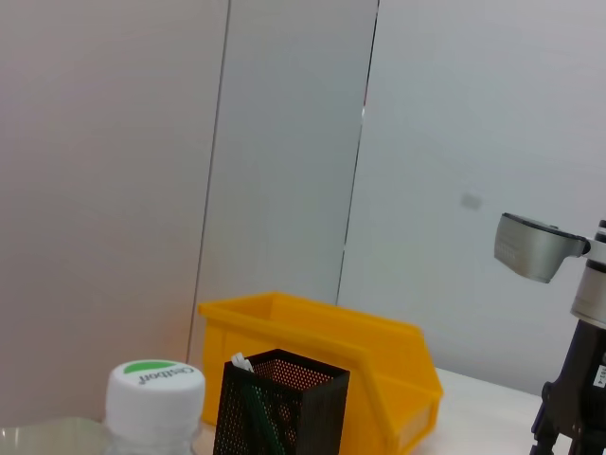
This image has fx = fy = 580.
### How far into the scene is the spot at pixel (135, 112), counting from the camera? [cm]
53.2

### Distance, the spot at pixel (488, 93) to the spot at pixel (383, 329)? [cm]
49.2

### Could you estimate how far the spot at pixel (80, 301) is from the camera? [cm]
51.2

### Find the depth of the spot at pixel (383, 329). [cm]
60.9

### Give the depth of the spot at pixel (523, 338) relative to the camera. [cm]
89.9

